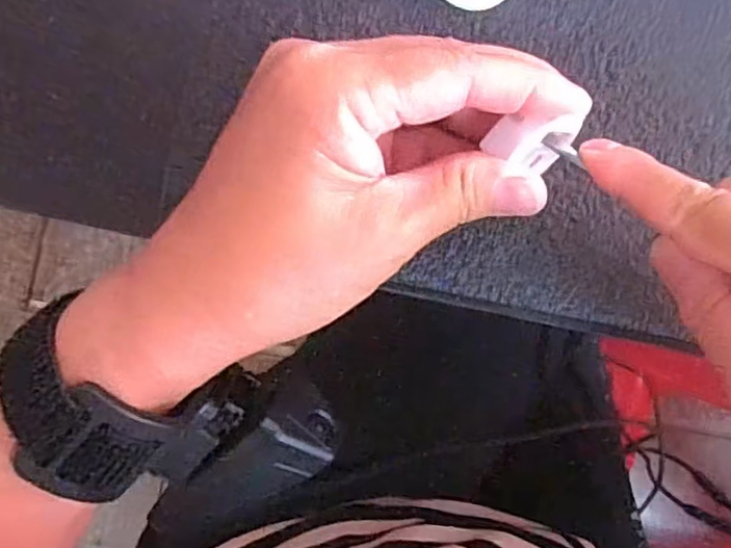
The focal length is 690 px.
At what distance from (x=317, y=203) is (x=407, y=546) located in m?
0.216

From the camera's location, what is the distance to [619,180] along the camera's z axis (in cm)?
19.8

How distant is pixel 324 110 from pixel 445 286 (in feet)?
0.279

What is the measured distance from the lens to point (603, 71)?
0.811 feet

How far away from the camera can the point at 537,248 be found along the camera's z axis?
24.3cm

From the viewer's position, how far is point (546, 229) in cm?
24.3

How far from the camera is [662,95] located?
0.811 feet

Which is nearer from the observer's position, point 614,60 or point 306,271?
point 306,271

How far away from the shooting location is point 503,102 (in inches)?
7.69

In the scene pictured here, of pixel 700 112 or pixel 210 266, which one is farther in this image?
pixel 700 112

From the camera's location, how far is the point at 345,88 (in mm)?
183

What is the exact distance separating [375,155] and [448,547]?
224 mm

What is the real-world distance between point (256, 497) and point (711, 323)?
0.877 feet

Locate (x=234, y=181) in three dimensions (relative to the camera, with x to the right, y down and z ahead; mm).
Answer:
(-35, -25, 194)

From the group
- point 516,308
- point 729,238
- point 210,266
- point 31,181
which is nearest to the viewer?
point 729,238

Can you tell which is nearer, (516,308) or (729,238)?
(729,238)

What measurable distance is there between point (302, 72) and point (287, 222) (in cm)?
3.9

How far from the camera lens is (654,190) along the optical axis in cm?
18.9

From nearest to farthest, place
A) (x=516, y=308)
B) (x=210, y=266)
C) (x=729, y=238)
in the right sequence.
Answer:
(x=729, y=238) → (x=210, y=266) → (x=516, y=308)

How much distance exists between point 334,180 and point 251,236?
0.089 feet

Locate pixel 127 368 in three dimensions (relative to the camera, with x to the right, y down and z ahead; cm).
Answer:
(-6.3, 2.6, 19.6)

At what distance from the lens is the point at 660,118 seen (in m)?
0.246

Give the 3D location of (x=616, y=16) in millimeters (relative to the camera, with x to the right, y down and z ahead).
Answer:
(93, -96, 249)
